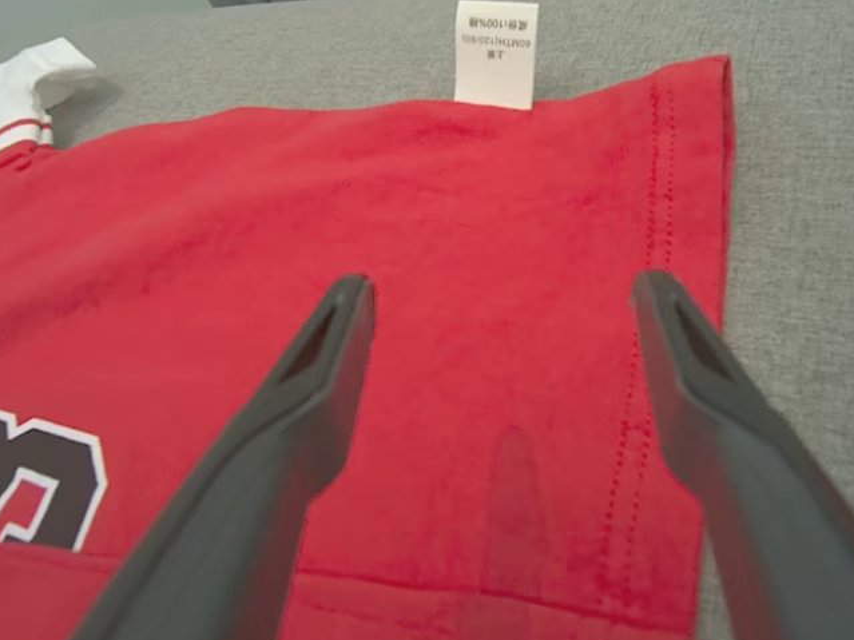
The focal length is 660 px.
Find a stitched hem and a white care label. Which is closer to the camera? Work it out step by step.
Stitched hem: pixel (690, 199), depth: about 15.7 cm
White care label: pixel (496, 54), depth: about 19.3 cm
Depths: 15.7 < 19.3
Answer: stitched hem
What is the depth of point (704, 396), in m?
0.08
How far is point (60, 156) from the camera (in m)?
0.24
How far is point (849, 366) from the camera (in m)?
0.13
